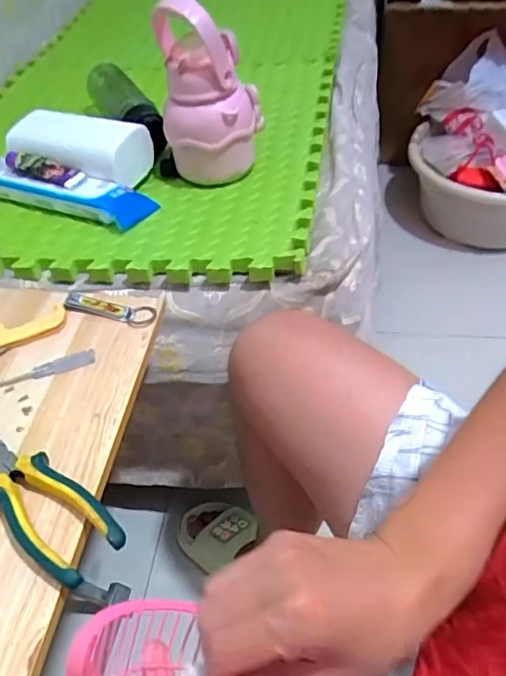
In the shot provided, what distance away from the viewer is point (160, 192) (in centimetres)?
77.4

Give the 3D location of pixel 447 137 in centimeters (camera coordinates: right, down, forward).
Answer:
(46.9, -47.9, 135.5)

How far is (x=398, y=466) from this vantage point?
1.376 feet

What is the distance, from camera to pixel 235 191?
739mm

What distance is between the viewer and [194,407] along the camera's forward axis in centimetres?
67.9

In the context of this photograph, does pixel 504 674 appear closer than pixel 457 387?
Yes

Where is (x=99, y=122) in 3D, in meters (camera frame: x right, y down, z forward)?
(-0.211, -0.294, 0.774)

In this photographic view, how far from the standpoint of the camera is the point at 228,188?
0.745 m

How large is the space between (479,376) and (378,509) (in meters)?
0.824

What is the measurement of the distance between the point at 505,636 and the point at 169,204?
62.6 cm

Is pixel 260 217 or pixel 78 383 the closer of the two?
pixel 78 383

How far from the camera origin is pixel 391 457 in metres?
0.423

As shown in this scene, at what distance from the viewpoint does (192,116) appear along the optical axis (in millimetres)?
695

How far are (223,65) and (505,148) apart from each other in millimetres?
821

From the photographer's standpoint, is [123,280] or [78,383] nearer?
[78,383]

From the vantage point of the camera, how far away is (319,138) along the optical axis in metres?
0.810

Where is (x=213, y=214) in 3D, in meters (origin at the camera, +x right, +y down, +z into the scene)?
(-0.049, -0.152, 0.693)

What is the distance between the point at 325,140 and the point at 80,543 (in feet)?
2.160

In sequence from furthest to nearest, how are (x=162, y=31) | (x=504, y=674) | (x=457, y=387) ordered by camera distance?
(x=457, y=387)
(x=162, y=31)
(x=504, y=674)

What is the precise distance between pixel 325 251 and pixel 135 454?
16.46 inches

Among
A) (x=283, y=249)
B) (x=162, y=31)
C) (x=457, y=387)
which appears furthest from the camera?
(x=457, y=387)

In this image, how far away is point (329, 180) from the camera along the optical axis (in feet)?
2.420

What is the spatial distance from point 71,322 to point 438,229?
3.616ft
